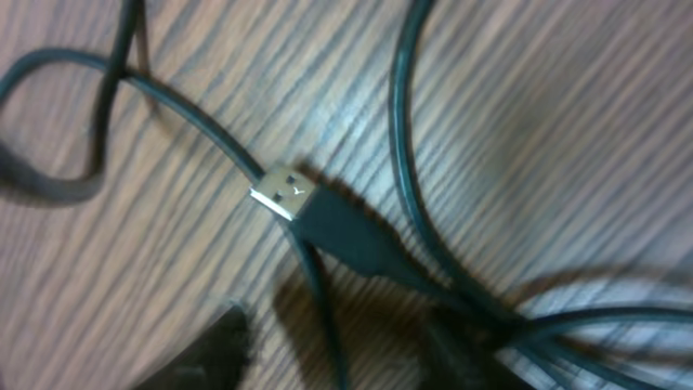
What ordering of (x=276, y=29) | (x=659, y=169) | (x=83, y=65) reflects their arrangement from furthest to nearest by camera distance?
(x=83, y=65) → (x=276, y=29) → (x=659, y=169)

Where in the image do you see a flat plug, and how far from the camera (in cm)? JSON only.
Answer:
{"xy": [284, 193], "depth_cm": 10.3}

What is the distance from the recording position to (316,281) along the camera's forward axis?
0.346 feet

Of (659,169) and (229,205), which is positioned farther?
(229,205)

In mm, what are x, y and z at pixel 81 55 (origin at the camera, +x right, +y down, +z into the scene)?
(-90, -47, 120)

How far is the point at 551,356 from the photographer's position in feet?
0.293

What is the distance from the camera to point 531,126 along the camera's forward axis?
3.31 inches

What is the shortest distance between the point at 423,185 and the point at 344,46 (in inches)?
1.70

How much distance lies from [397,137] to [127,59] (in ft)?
0.311

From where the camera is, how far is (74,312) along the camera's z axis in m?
0.138

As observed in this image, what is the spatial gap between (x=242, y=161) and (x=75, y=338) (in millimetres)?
108

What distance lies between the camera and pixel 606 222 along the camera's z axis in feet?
0.269

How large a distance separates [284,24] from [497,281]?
9.1 cm

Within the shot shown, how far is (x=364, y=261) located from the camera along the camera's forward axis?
97mm

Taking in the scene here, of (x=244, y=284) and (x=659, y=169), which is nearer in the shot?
(x=659, y=169)

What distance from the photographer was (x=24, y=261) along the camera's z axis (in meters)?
0.143

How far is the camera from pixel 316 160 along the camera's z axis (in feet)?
0.332

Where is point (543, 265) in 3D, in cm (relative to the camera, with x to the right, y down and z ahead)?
(5.0, 1.8, 8.7)
